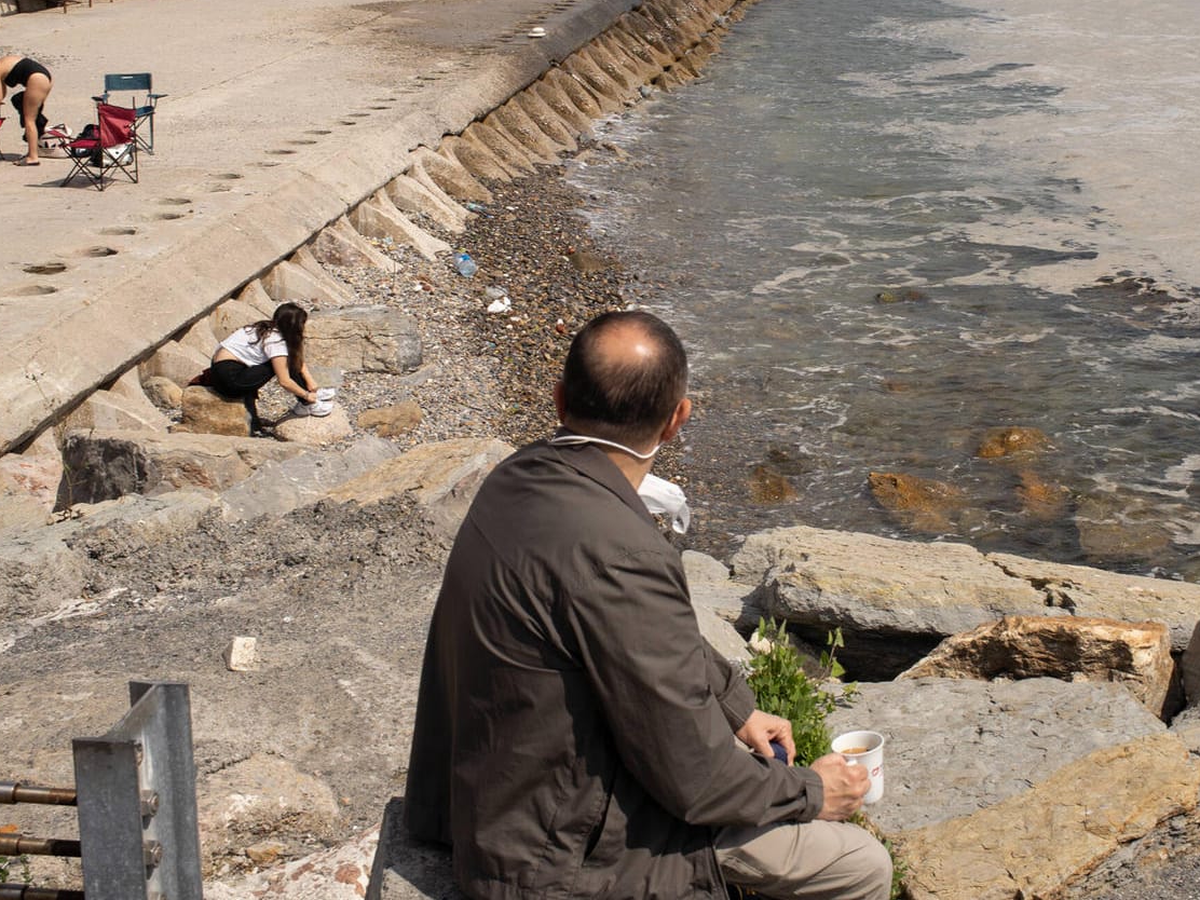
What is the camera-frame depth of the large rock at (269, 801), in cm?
415.2
